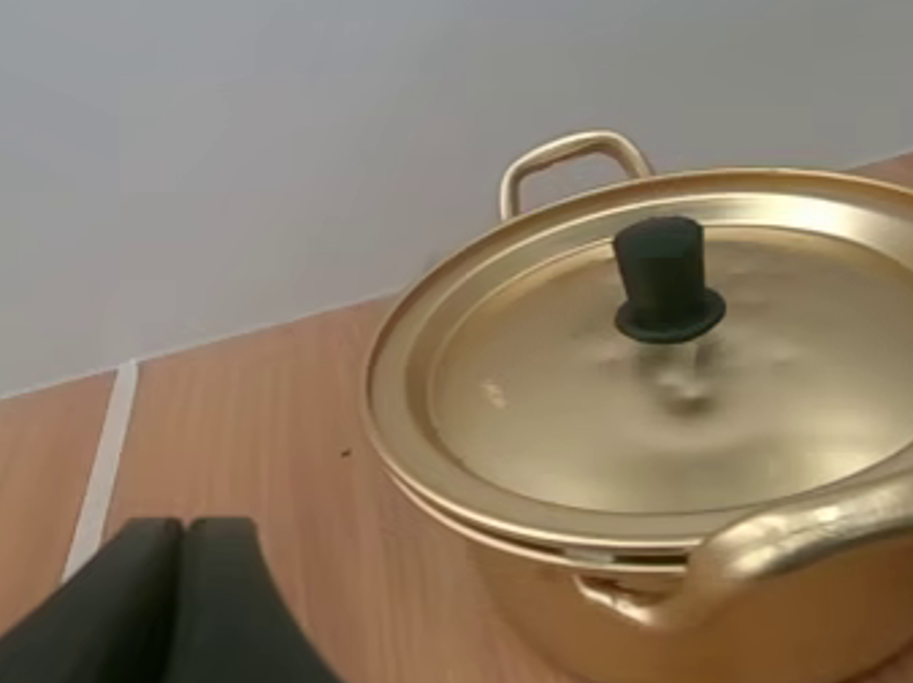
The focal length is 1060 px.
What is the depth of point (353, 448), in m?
0.406
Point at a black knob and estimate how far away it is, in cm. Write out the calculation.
Position in the image: (662, 269)
Edges: (666, 217), (671, 342)
Size in pixels = sqrt((671 - 666)^2 + (342 - 217)^2) = 125 px
Actual size ≈ 3.2 cm
Distance from the camera = focal length * actual size / size in pixels = 1060 * 3.2 / 125 = 27.1 cm
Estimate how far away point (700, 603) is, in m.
0.203
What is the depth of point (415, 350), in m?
0.310
